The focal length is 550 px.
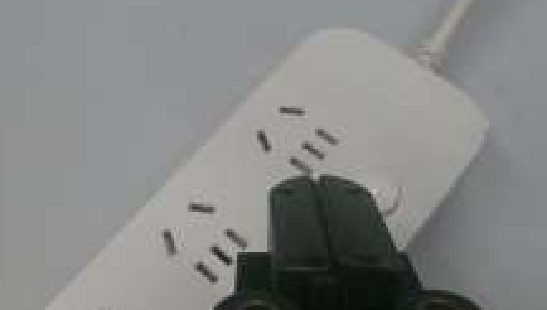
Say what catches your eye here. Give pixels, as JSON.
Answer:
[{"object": "round white button", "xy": [379, 187]}]

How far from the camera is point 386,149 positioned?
16.7 cm

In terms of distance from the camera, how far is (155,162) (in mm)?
203

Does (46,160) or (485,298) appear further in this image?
(46,160)

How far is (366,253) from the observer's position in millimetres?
80

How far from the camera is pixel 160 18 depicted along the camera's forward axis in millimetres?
234

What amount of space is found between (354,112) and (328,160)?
19mm

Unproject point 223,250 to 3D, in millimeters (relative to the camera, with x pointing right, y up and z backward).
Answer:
(-14, -27, -154)

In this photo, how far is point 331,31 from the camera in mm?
188

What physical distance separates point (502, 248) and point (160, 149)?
0.13 meters

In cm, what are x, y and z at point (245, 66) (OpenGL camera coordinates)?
(-1.1, 3.5, -22.1)

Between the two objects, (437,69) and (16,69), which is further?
(16,69)

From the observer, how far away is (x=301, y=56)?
0.18m

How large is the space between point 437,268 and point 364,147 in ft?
0.16

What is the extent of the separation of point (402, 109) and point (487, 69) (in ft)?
0.21

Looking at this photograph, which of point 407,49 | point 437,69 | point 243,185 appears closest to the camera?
point 243,185

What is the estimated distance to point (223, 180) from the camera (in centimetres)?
16.5

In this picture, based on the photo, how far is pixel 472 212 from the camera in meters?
0.19
